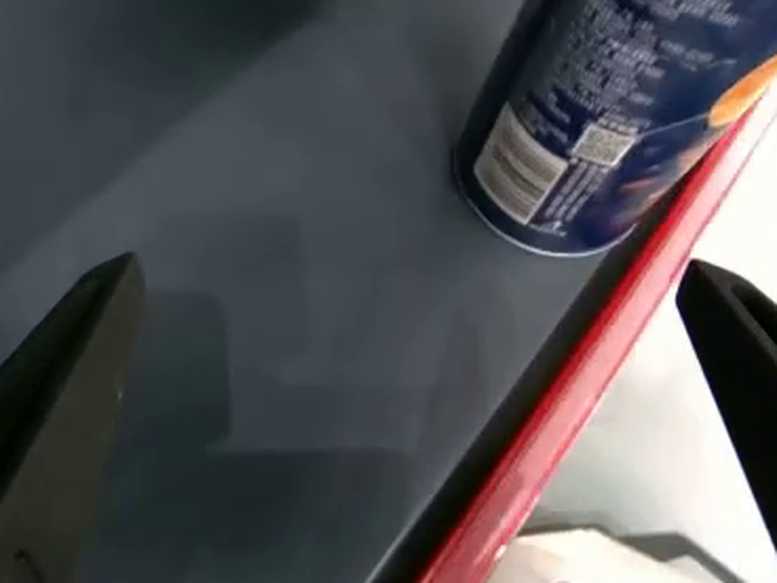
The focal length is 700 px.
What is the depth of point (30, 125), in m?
0.224
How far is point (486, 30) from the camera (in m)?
0.259
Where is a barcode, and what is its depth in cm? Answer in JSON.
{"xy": [518, 170], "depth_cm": 20.1}
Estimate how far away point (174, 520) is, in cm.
18.1
